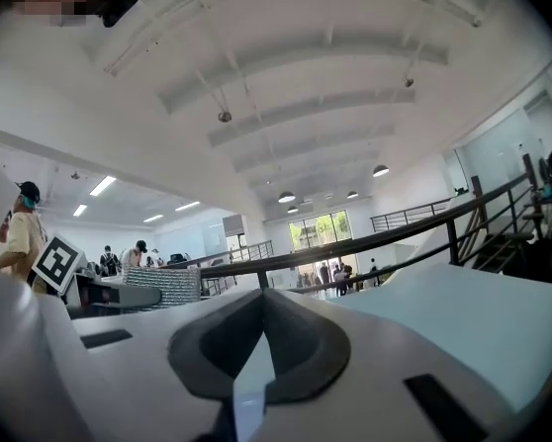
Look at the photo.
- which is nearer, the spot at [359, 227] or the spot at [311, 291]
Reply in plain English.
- Looks like the spot at [311, 291].
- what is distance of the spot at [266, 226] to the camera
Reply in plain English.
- That's 6.88m.
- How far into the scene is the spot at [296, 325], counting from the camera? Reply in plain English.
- 0.08m or so.
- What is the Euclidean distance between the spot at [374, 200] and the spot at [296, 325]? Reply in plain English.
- It comes to 8.01m.
